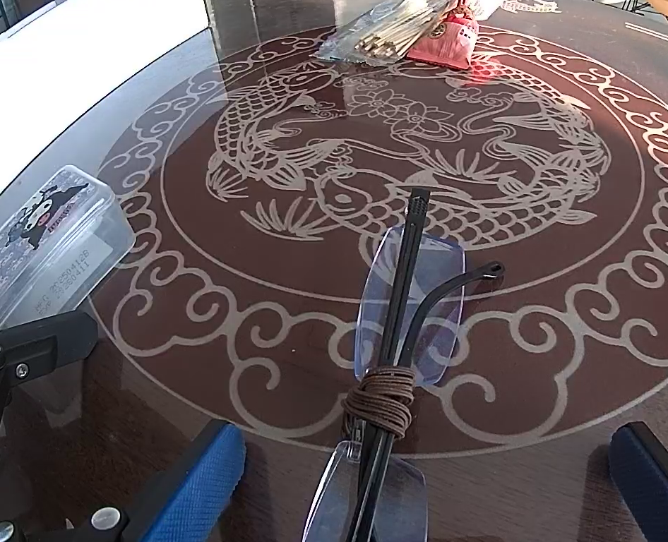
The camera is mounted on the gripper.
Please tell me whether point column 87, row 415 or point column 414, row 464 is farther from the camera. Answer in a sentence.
It would be point column 87, row 415.
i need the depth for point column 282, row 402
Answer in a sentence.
The camera is 5 in from point column 282, row 402.
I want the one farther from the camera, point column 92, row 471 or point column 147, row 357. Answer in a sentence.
The more distant is point column 147, row 357.
